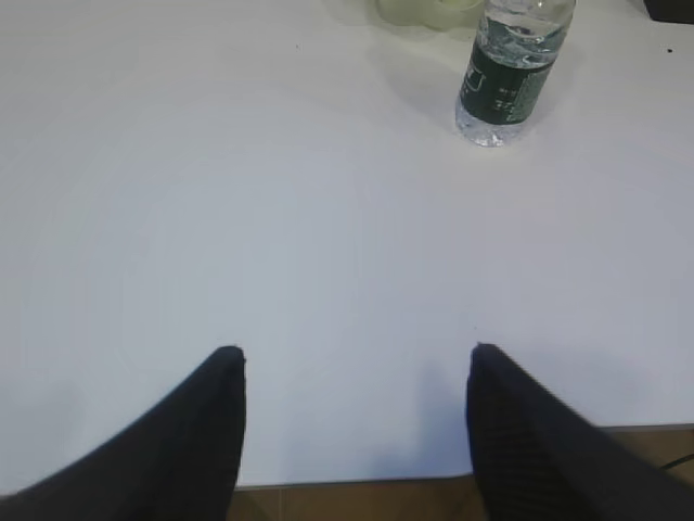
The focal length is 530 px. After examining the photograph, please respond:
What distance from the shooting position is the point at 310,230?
38.2 cm

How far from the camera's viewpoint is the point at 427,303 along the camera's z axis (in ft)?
1.170

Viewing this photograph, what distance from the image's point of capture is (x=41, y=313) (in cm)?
34.0

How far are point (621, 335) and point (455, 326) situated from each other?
0.356 feet

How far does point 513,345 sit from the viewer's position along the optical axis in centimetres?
34.4

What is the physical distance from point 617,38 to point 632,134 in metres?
0.124

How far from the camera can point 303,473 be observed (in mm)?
299

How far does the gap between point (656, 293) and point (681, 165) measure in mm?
128

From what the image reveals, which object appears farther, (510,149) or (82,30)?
(82,30)

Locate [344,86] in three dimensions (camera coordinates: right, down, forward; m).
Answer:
(-0.003, -0.135, 0.461)

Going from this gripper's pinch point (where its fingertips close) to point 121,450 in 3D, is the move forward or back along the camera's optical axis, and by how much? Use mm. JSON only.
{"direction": "back", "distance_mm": 43}

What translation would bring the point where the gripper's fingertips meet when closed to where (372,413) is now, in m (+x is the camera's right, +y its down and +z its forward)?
(0.013, 0.069, 0.197)

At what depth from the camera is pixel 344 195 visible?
0.400 metres

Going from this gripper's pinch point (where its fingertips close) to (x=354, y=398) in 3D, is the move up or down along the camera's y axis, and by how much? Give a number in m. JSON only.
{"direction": "down", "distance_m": 0.062}

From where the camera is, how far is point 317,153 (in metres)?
0.421

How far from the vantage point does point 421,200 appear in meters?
0.401

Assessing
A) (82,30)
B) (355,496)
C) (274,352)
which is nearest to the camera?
(355,496)

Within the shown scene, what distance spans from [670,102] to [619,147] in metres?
0.080

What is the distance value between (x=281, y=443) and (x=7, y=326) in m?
0.187

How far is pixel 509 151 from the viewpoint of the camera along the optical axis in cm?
43.2

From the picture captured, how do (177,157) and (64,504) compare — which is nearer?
(64,504)

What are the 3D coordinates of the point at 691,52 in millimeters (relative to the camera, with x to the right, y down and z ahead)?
(325, -180, 508)

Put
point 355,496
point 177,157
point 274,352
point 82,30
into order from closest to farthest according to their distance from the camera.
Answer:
point 355,496
point 274,352
point 177,157
point 82,30

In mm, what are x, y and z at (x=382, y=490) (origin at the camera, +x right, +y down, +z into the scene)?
(19, 137, 297)

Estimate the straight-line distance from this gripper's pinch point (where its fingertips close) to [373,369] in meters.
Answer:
0.216

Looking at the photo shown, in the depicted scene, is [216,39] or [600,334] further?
[216,39]

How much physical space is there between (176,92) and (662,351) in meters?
0.409
